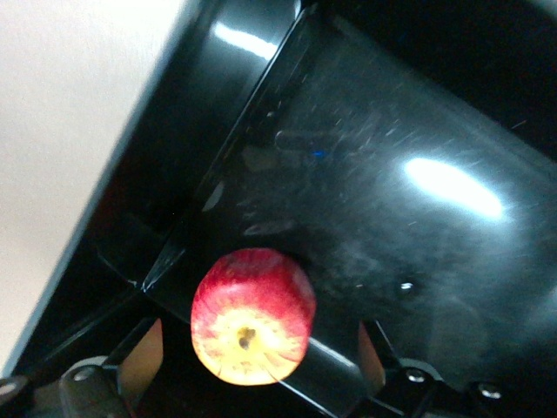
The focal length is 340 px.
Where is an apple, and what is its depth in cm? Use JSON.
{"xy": [252, 314], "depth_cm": 17.1}
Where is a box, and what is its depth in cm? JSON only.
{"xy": [392, 174], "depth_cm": 20.9}
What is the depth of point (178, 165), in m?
0.166
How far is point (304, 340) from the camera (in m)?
0.183
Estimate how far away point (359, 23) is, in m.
0.176
